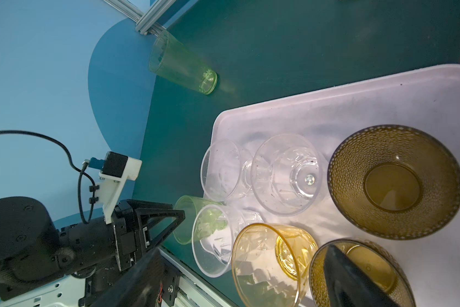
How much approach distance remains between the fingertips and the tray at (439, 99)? Approx. 13.6 cm.
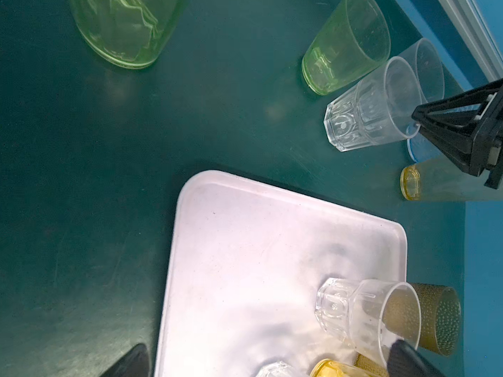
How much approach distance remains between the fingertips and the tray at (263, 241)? Approx. 14.9 cm.
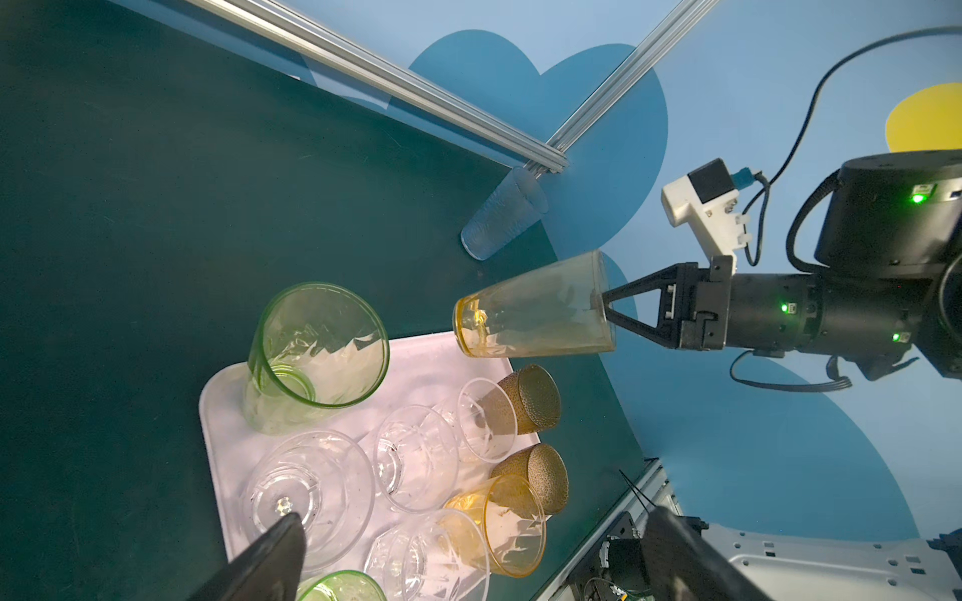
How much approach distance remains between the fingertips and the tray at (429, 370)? Approx. 29.4 cm.
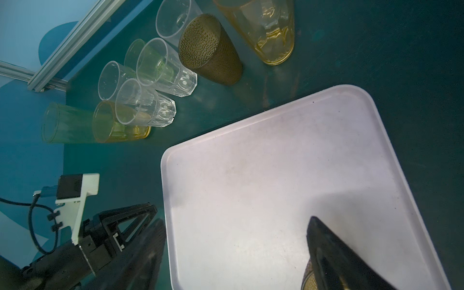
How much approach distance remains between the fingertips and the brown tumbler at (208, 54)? Approx. 18.5 cm.
